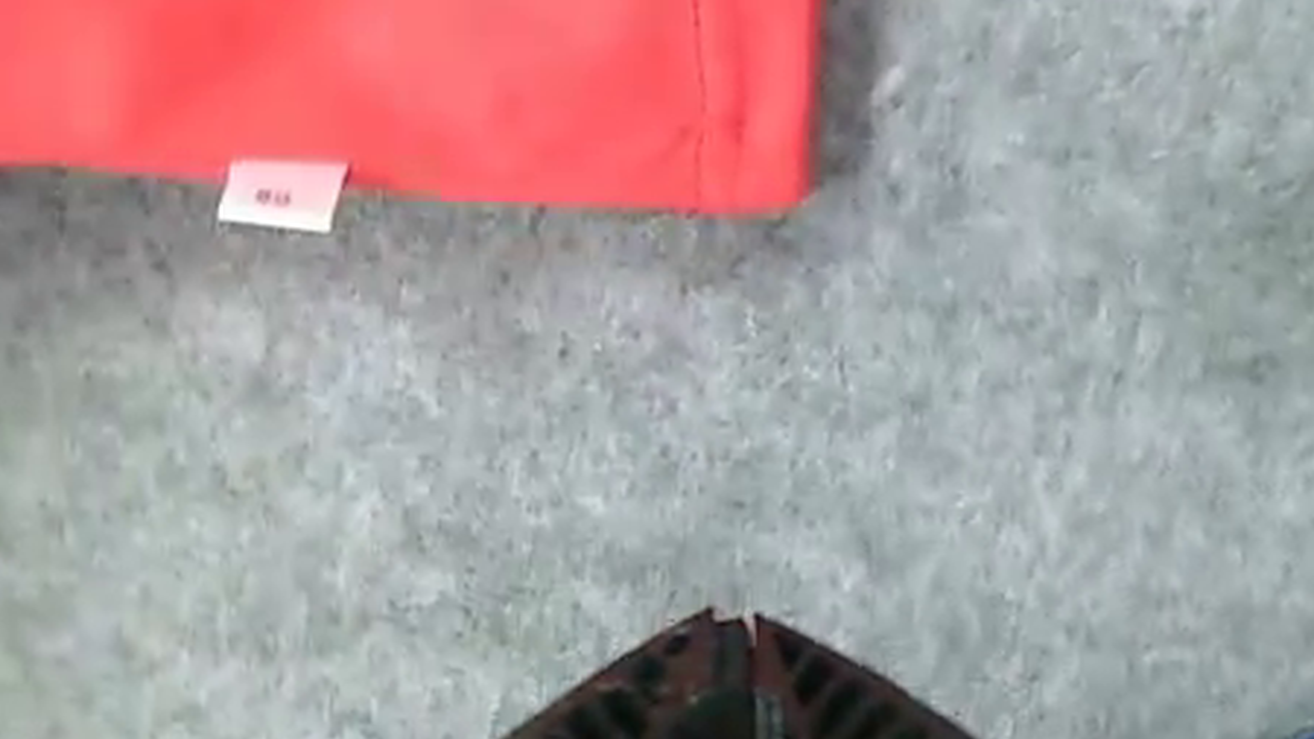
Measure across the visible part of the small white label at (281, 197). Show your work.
True span ~ 1.6 cm
Endpoints: (220, 197), (337, 197)
Span in pixels = 337 - 220 = 117 px
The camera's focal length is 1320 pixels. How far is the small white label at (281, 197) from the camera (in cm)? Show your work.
Distance from the camera = focal length * true span / span in pixels = 1320 * 1.6 / 117 = 18.1 cm
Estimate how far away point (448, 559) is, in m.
0.237
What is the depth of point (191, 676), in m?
0.240
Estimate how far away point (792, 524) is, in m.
0.238
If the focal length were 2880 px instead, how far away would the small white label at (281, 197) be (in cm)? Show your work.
Distance from the camera = focal length * true span / span in pixels = 2880 * 1.6 / 117 = 39.4 cm
